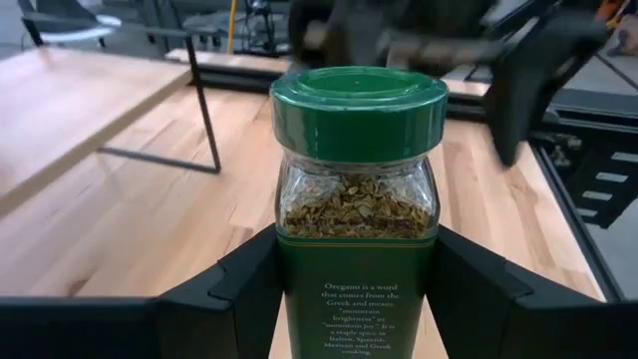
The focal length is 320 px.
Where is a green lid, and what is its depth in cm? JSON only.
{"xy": [360, 115], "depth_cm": 6.4}
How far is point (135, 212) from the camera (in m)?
0.38
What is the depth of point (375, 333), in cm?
9.2
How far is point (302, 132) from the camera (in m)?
0.07
